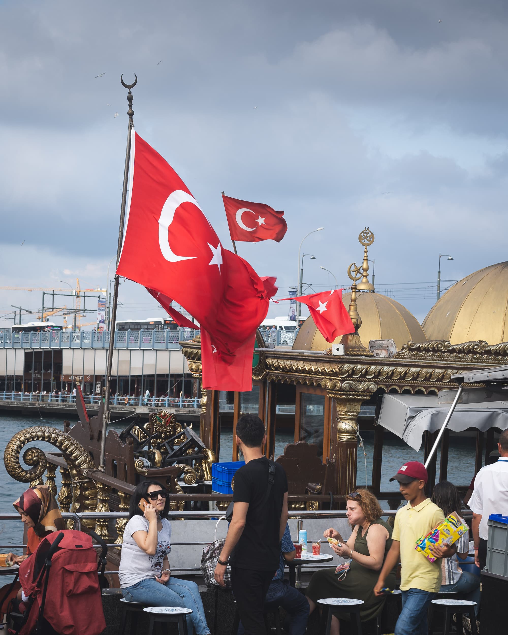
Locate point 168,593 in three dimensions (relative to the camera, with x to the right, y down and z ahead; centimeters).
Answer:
(-68, 219, 1177)

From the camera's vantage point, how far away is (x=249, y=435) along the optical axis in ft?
33.8

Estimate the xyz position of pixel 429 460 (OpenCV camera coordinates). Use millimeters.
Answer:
(1669, 1360, 14141)

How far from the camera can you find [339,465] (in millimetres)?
20797

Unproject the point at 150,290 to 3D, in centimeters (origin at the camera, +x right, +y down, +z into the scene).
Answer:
(-147, -38, 2112)

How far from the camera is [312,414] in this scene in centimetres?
2308

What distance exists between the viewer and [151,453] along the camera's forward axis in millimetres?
22891

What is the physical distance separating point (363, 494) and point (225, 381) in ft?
25.1

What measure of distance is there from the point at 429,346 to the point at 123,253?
19.7 feet

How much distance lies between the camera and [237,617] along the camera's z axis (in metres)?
11.7

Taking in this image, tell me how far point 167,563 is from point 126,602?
733 millimetres

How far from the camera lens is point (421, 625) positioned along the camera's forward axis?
454 inches

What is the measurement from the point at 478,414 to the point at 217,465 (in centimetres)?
533

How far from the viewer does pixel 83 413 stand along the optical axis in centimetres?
2559

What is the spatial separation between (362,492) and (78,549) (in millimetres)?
2870

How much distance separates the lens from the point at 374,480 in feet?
73.9

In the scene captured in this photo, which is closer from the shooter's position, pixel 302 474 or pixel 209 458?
pixel 302 474

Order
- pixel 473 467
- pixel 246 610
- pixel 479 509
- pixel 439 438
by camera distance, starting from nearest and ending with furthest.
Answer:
pixel 246 610 < pixel 479 509 < pixel 439 438 < pixel 473 467

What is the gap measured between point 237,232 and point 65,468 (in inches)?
194

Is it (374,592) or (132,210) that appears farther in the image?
(132,210)

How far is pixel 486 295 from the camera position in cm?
2677

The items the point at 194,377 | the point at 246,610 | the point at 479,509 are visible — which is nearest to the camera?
the point at 246,610

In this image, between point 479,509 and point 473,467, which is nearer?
point 479,509
